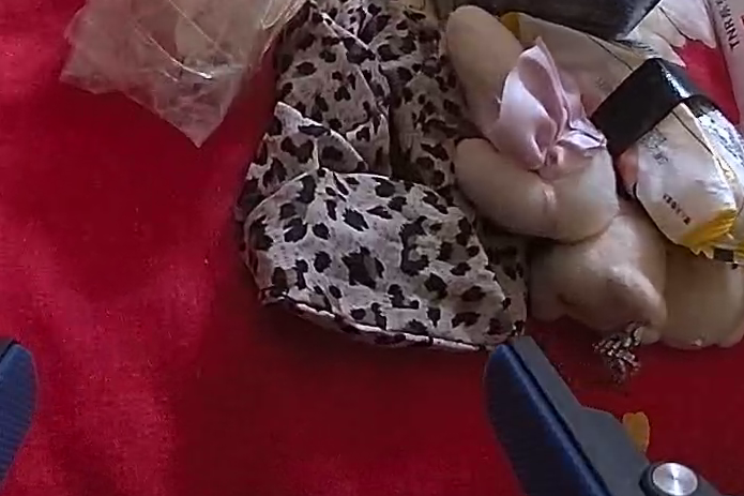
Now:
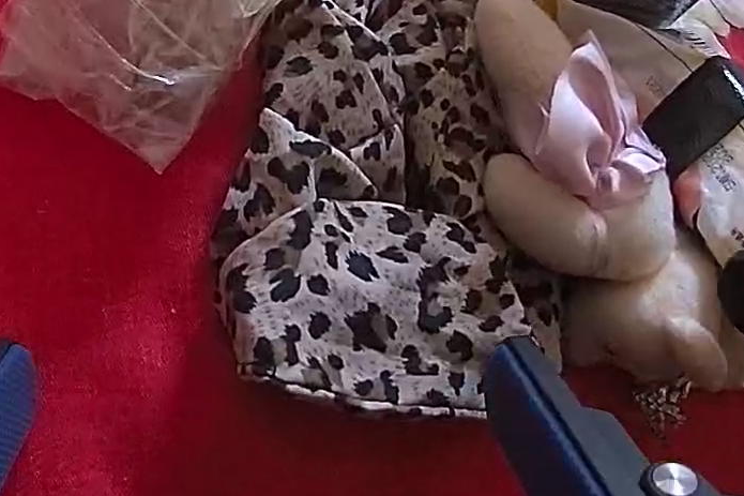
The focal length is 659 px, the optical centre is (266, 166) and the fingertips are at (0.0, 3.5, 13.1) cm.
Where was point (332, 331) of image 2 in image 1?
[332, 267]
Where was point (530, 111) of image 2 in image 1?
[488, 102]
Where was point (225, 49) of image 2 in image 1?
[248, 53]
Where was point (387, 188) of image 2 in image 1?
[376, 163]
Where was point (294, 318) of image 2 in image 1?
[303, 255]
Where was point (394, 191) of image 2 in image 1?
[381, 166]
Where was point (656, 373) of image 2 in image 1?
[607, 321]
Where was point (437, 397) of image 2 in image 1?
[418, 327]
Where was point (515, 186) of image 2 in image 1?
[479, 163]
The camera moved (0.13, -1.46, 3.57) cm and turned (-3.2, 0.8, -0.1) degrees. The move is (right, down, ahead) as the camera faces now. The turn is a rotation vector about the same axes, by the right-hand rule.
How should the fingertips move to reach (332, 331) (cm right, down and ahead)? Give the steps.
In image 1: (332, 267)
Lens distortion: small
Without the rotation = (332, 267) rotated by (3.2, -0.8, 0.1) degrees = (322, 230)
Parallax in y = 230 − 331 = -101 px
Pixels from centre = 230 − 166 = 64 px
Depth = (focal length × move down − pixels from centre × move ahead) ÷ parallax = (659 × (-1.46) − 64 × 3.57) ÷ (-101) = (-962.14 − 228.48) ÷ (-101) = -1190.62 ÷ (-101) = 11.8 cm
Right of the camera = (x − centre x) × depth ÷ focal length = (332 − 266) × 11.8 ÷ 659 = 1.2 cm
Down from the camera = (y − centre y) × depth ÷ focal length = (331 − 166) × 11.8 ÷ 659 = 3.0 cm
Offset = (right, down, depth) − fingertips = (1.2, 3.0, 11.8) − (0.0, 3.5, 13.1) = (1.2, -0.5, -1.3) cm
If I closed now, would that point be between the fingertips? yes
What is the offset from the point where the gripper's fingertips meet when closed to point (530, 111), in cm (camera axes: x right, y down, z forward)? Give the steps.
In image 1: (488, 102)
Lens distortion: noticeable, but triangulation still works here
Without the rotation = (488, 102) rotated by (3.2, -0.8, 0.1) degrees = (479, 65)
Parallax in x = 479 − 530 = -51 px
Pixels from centre = 479 − 266 = 213 px
Depth = (focal length × move right − pixels from centre × move ahead) ÷ parallax = (659 × 0.13 − 213 × 3.57) ÷ (-51) = (85.67 − 760.41) ÷ (-51) = -674.74 ÷ (-51) = 13.2 cm
Right of the camera ≈ 5.6 cm
Down from the camera ≈ -1.2 cm
Offset = (right, down, depth) − fingertips = (5.6, -1.2, 13.2) − (0.0, 3.5, 13.1) = (5.6, -4.7, 0.1) cm
If I closed now, would that point be between the fingertips? no
